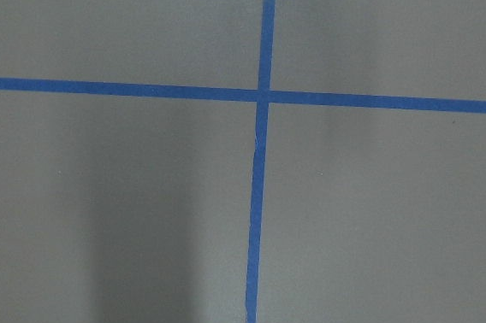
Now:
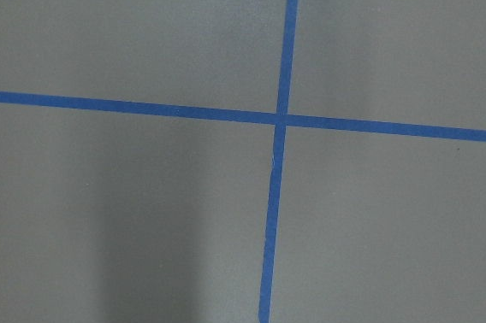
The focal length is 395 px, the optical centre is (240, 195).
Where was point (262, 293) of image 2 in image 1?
[248, 281]
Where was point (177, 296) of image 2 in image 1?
[160, 286]
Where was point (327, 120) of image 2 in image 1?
[312, 96]
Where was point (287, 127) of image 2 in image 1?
[270, 104]
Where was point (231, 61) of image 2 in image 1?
[208, 34]
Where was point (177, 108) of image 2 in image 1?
[152, 88]
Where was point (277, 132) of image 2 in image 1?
[259, 109]
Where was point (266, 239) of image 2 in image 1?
[251, 224]
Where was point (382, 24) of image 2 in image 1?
out of view
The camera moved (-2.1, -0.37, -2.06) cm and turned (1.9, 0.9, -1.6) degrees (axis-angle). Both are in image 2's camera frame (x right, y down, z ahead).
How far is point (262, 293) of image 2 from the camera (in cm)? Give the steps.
In image 1: (248, 281)
Lens distortion: small
Corrected for the turn = (248, 281) rotated by (-1.9, -0.9, 1.6) degrees = (239, 295)
Parallax in x = 239 − 262 = -23 px
Pixels from centre = 239 − 240 = -1 px
Depth = (focal length × move right − pixels from centre × move ahead) / parallax = (395 × (-2.1) − (-1) × (-2.06)) / (-23) = (-829.5 − 2.06) / (-23) = -831.56 / (-23) = 36.2 cm
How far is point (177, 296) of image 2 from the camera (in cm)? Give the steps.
In image 1: (160, 286)
Lens distortion: small
Corrected for the turn = (160, 286) rotated by (-1.9, -0.9, 1.6) degrees = (150, 298)
Parallax in x = 150 − 177 = -27 px
Pixels from centre = 150 − 240 = -90 px
Depth = (focal length × move right − pixels from centre × move ahead) / parallax = (395 × (-2.1) − (-90) × (-2.06)) / (-27) = (-829.5 − 185.4) / (-27) = -1014.9 / (-27) = 37.6 cm
